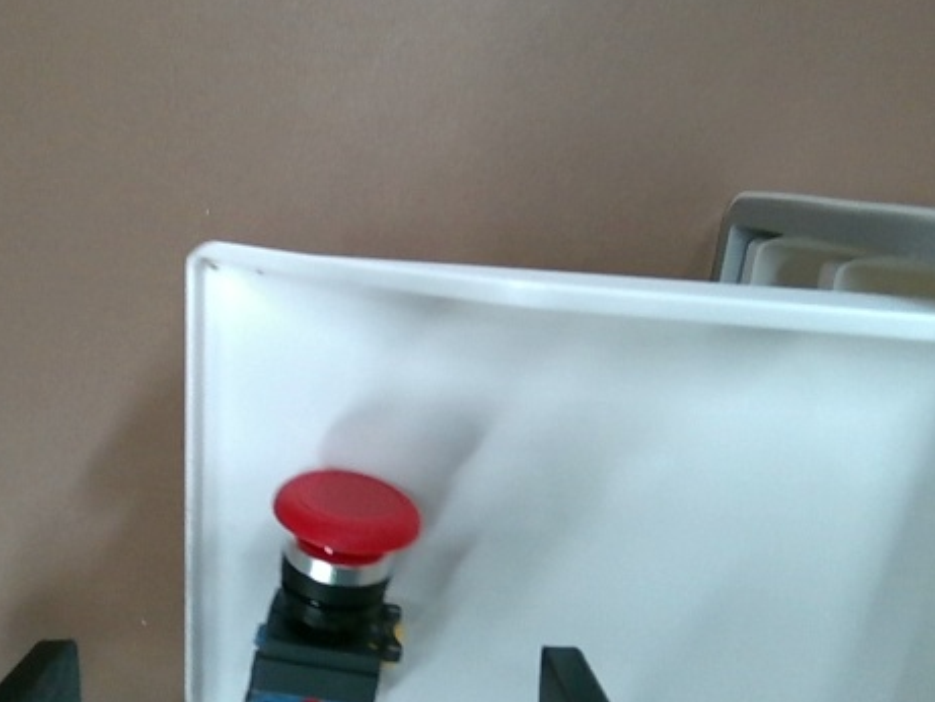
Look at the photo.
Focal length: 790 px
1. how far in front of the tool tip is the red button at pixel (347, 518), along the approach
About 0.048 m, forward only.
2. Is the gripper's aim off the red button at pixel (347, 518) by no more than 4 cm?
yes
